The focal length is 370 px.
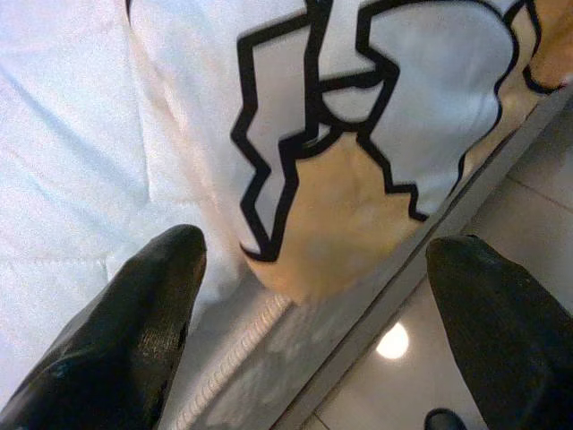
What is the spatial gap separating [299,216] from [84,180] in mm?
91

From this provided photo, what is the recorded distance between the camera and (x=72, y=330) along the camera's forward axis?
61 mm

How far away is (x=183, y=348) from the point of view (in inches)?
3.50

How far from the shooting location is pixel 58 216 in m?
0.156

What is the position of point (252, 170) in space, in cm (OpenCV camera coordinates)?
(-1.4, -1.7, 13.6)

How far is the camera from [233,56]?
11.3cm

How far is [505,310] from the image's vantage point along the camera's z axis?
0.068m

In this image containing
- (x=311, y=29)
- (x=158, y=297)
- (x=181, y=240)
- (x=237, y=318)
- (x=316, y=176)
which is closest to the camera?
(x=158, y=297)

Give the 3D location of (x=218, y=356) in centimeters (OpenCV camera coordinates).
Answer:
(-3.8, 7.4, 19.6)

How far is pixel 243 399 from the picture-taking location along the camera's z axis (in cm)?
24.1

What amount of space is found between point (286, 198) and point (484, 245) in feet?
0.249

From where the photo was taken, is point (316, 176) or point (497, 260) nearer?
point (497, 260)

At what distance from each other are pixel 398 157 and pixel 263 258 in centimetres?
7.3

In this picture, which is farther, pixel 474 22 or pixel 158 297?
pixel 474 22

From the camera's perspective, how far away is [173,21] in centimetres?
11.0

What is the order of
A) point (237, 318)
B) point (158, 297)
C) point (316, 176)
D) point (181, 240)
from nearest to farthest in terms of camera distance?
point (158, 297) < point (181, 240) < point (316, 176) < point (237, 318)

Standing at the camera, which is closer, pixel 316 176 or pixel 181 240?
pixel 181 240

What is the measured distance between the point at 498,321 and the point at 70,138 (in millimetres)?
166

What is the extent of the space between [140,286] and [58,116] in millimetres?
126

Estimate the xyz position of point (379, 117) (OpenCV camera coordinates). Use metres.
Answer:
(0.034, -0.038, 0.141)

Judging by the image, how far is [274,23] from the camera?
0.367 ft

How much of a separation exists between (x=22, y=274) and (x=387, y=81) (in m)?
0.171

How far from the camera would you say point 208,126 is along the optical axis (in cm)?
12.4
